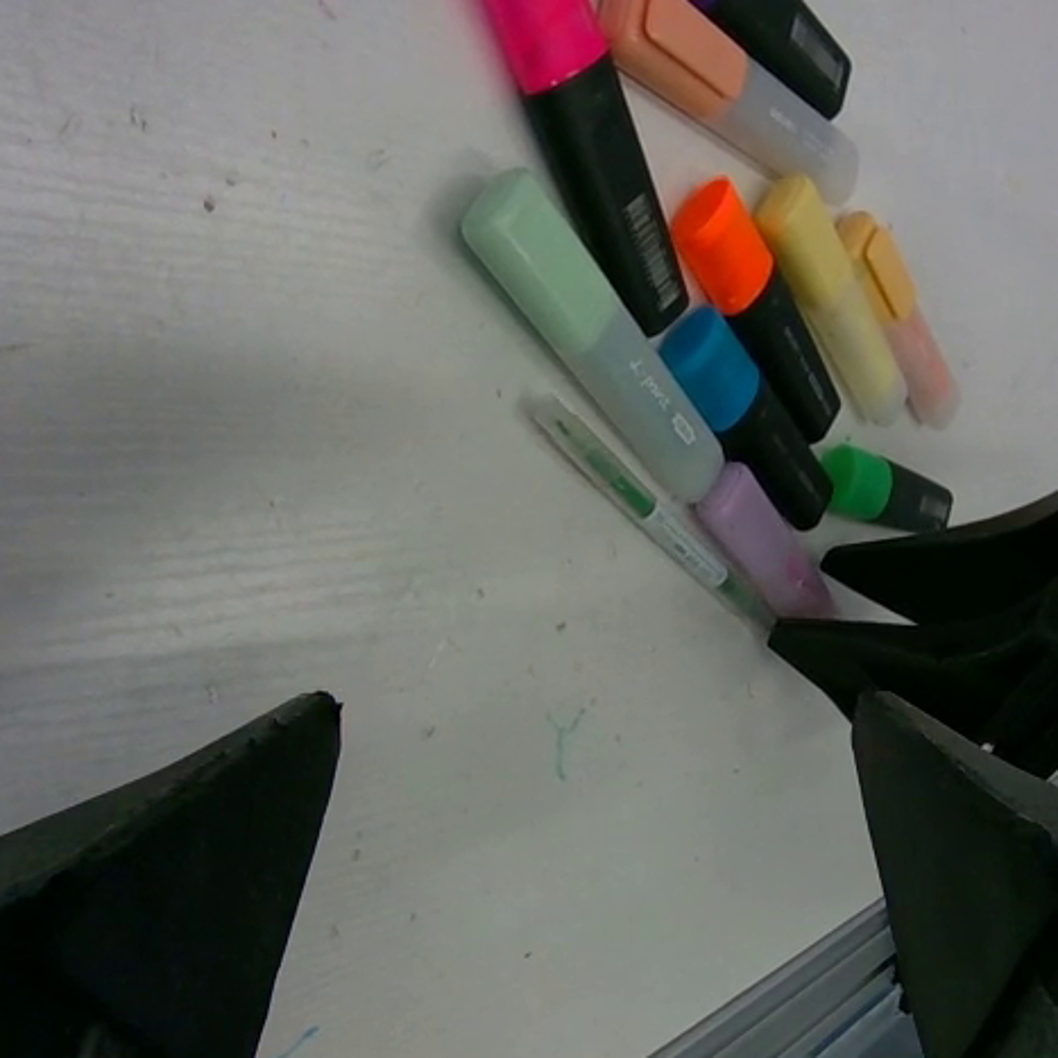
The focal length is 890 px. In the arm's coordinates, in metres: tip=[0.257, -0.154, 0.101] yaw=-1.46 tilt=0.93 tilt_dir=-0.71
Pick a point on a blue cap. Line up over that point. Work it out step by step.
Blue cap: pixel (703, 352)
Spot straight below the gripper: (343, 576)
Gap right in the image ≈ 0.111 m
Gap up in the image ≈ 0.050 m
Image right, in the arm's axes = (cos(yaw), sin(yaw)) = (cos(-1.46), sin(-1.46)) = (0.111, -0.994)
Image up, in the arm's axes = (-sin(yaw), cos(yaw)) = (0.994, 0.111)
Move = gap right * image right + gap up * image up = 0.111 * (0.111, -0.994) + 0.050 * (0.994, 0.111) = (0.062, -0.105) m
New position = tip + move = (0.257, -0.154) + (0.062, -0.105) = (0.319, -0.259) m
Distance to move = sqrt(0.062^2 + (-0.105)^2) = 0.122 m
Lined up before the move (within 0.02 m)? 0.122 >= 0.02, so no
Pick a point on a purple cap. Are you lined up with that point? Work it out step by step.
Purple cap: pixel (735, 510)
Spot straight below the gripper: (343, 576)
Gap right in the image ≈ 0.128 m
Gap up in the image ≈ -0.001 m
Image right, in the arm's axes = (cos(yaw), sin(yaw)) = (cos(-1.46), sin(-1.46)) = (0.111, -0.994)
Image up, in the arm's axes = (-sin(yaw), cos(yaw)) = (0.994, 0.111)
Move = gap right * image right + gap up * image up = 0.128 * (0.111, -0.994) + (-0.001) * (0.994, 0.111) = (0.013, -0.127) m
New position = tip + move = (0.257, -0.154) + (0.013, -0.127) = (0.270, -0.281) m
Distance to move = sqrt(0.013^2 + (-0.127)^2) = 0.128 m
Lined up (within 0.02 m)? 0.128 >= 0.02, so no
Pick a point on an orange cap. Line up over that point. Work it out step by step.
Orange cap: pixel (723, 250)
Spot straight below the gripper: (343, 576)
Gap right in the image ≈ 0.120 m
Gap up in the image ≈ 0.080 m
Image right, in the arm's axes = (cos(yaw), sin(yaw)) = (cos(-1.46), sin(-1.46)) = (0.111, -0.994)
Image up, in the arm's axes = (-sin(yaw), cos(yaw)) = (0.994, 0.111)
Move = gap right * image right + gap up * image up = 0.120 * (0.111, -0.994) + 0.080 * (0.994, 0.111) = (0.093, -0.110) m
New position = tip + move = (0.257, -0.154) + (0.093, -0.110) = (0.350, -0.264) m
Distance to move = sqrt(0.093^2 + (-0.110)^2) = 0.144 m
Lined up before the move (within 0.02 m)? 0.144 >= 0.02, so no
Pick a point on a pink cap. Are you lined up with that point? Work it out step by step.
Pink cap: pixel (553, 39)
Spot straight below the gripper: (343, 576)
Gap right in the image ≈ 0.054 m
Gap up in the image ≈ 0.124 m
Image right, in the arm's axes = (cos(yaw), sin(yaw)) = (cos(-1.46), sin(-1.46)) = (0.111, -0.994)
Image up, in the arm's axes = (-sin(yaw), cos(yaw)) = (0.994, 0.111)
Move = gap right * image right + gap up * image up = 0.054 * (0.111, -0.994) + 0.124 * (0.994, 0.111) = (0.129, -0.040) m
New position = tip + move = (0.257, -0.154) + (0.129, -0.040) = (0.386, -0.194) m
Distance to move = sqrt(0.129^2 + (-0.040)^2) = 0.135 m
Lined up (within 0.02 m)? 0.135 >= 0.02, so no
